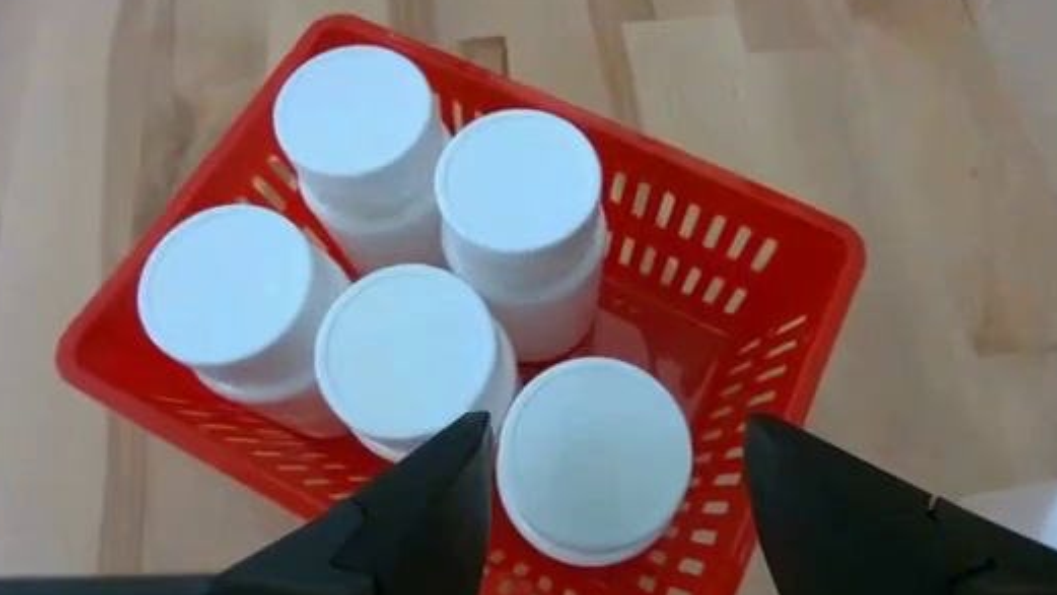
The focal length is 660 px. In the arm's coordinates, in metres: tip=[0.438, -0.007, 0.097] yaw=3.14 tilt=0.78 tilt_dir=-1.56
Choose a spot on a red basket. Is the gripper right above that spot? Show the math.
Red basket: at (769, 289)
Where the gripper would land: (618, 457)
Offset right in the picture ≈ 0.044 m
Offset up in the picture ≈ 0.053 m
Picture right, in the arm's axes = (cos(yaw), sin(yaw)) = (cos(3.14), sin(3.14)) = (-1.000, 0.002)
Picture up, in the arm's axes = (-sin(yaw), cos(yaw)) = (-0.002, -1.000)
Move = offset right × picture right + offset up × picture up = 0.044 × (-1.000, 0.002) + 0.053 × (-0.002, -1.000) = (-0.044, -0.053) m
New position = tip + move = (0.438, -0.007) + (-0.044, -0.053) = (0.394, -0.060) m
Length of the move = √((-0.044)² + (-0.053)²) = 0.069 m
Lined up (within 0.02 m)? 0.069 ≥ 0.02, so no
